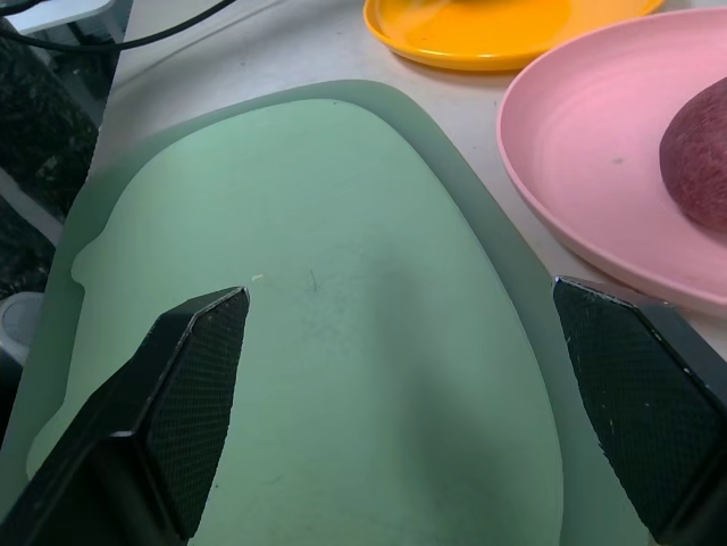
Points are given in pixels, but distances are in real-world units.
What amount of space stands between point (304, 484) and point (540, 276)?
0.113 metres

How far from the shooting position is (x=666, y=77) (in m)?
0.231

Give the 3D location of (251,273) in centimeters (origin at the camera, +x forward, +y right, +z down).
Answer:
(20.1, -4.7, 0.2)

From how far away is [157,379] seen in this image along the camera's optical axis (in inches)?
2.43

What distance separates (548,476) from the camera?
127 millimetres

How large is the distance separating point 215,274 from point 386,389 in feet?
0.326

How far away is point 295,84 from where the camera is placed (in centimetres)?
31.9

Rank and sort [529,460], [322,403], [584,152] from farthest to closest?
1. [584,152]
2. [322,403]
3. [529,460]

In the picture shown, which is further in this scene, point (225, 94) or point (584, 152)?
point (225, 94)

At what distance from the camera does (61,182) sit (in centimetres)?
74.2

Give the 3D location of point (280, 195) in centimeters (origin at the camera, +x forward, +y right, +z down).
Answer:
(23.1, -4.0, -3.8)

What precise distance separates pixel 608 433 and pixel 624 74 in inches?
9.02

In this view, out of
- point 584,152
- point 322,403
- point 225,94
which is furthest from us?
point 225,94

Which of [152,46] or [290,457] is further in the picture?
[152,46]

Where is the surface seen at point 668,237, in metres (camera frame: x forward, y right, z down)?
(0.173, 0.121, -0.013)

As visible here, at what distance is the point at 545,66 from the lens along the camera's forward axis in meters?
0.225

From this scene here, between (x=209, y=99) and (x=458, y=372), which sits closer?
(x=458, y=372)

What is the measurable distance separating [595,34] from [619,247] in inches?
4.94

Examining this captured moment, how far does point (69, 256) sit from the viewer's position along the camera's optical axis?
24.0 cm

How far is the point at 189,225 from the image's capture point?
231 millimetres

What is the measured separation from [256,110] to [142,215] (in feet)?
0.327

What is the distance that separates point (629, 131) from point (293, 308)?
0.182 metres

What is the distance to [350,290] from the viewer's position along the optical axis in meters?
0.184
